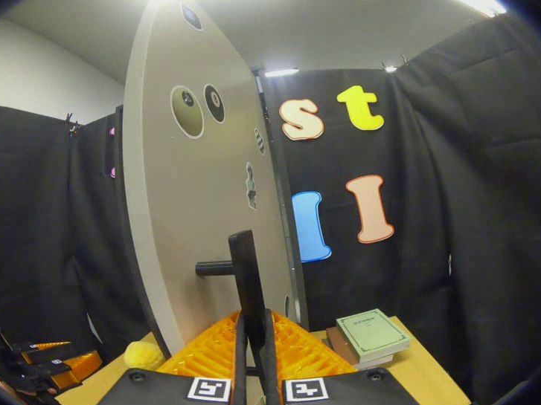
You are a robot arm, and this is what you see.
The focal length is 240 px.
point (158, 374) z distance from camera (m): 0.054
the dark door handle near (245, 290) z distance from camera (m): 0.110
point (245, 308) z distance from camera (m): 0.110
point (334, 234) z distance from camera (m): 0.948
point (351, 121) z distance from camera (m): 1.006
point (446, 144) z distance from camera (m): 0.802
